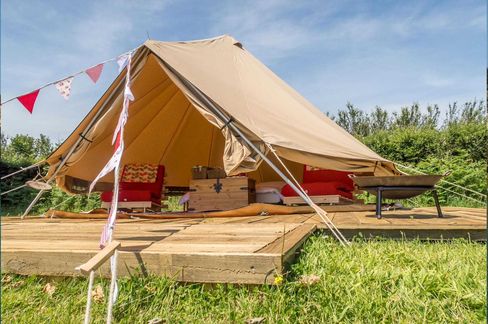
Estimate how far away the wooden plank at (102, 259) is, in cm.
104.1
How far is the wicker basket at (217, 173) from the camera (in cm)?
437.1
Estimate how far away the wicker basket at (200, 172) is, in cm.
446.9
